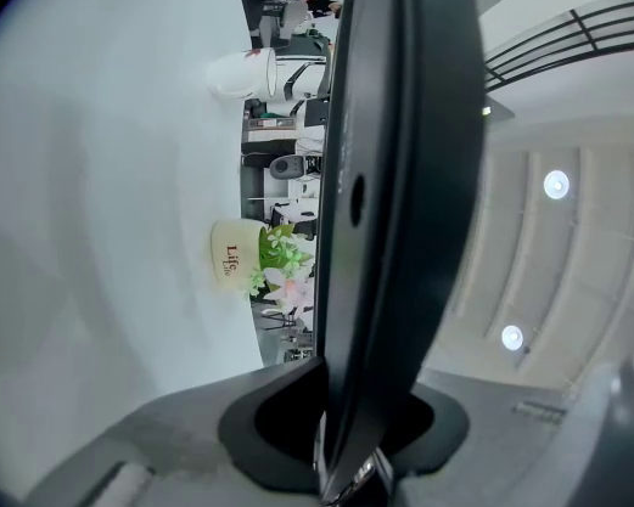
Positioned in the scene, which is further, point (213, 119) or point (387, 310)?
point (213, 119)

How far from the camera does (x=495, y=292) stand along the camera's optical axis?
11.682 feet

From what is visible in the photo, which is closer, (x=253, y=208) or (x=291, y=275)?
(x=291, y=275)

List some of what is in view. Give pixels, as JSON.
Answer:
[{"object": "keyboard", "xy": [390, 168]}, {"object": "desk", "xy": [87, 253]}]

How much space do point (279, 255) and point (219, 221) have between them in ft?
0.39

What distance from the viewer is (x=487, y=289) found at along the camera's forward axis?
3841 mm

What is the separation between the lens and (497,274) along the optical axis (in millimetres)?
3576

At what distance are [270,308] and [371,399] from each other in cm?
339.1

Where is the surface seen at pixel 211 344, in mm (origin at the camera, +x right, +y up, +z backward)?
(-169, -141, -251)

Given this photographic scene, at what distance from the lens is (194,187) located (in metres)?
0.22

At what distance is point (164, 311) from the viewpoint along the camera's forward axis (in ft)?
0.53

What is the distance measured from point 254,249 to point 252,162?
2289mm

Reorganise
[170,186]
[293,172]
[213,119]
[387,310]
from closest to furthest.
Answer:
[387,310], [170,186], [213,119], [293,172]

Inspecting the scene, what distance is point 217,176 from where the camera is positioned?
0.28 m

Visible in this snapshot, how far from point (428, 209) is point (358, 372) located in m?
0.07

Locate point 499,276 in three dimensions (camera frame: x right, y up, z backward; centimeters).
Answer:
(479.9, -55.2, -349.6)

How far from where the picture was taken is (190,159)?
0.20 meters

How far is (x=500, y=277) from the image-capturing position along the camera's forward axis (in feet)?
11.31
